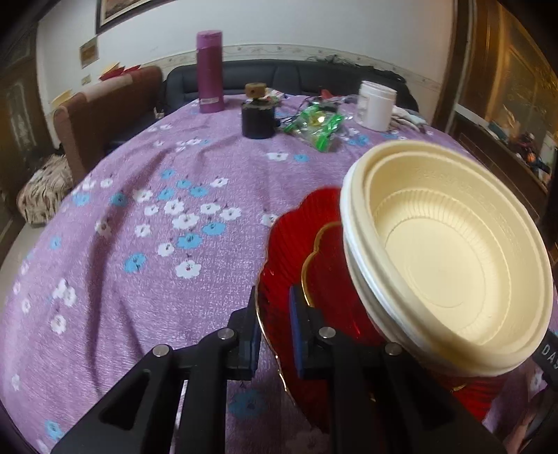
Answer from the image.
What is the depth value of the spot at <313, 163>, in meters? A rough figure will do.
approximately 0.27 m

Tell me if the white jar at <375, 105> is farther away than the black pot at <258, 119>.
yes

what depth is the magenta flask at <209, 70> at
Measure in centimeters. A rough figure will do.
approximately 37 cm

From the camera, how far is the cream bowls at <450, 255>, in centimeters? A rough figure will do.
approximately 11 cm

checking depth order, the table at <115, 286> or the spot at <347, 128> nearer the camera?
the table at <115, 286>

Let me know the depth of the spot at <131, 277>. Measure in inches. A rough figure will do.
approximately 6 in

